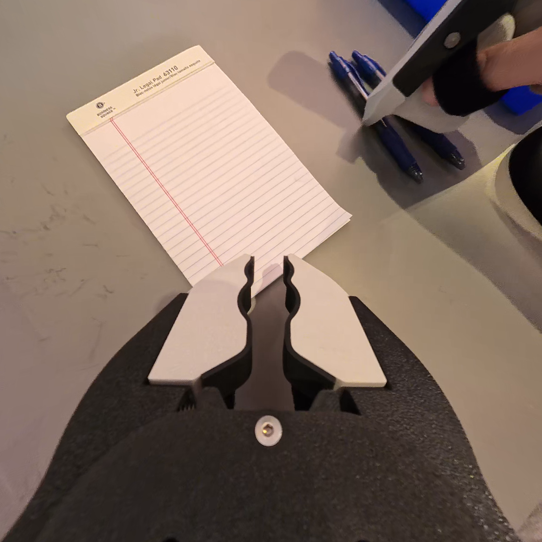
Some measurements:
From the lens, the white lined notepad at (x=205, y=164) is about 7.2 inches away.
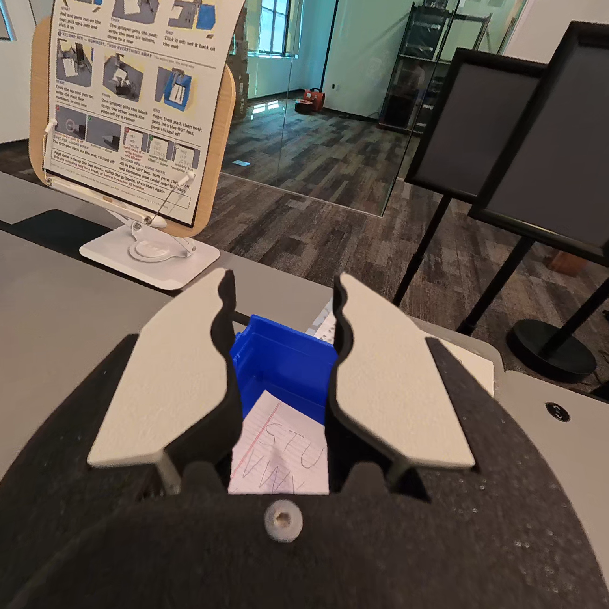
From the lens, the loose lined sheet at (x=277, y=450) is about 14.5 inches away.
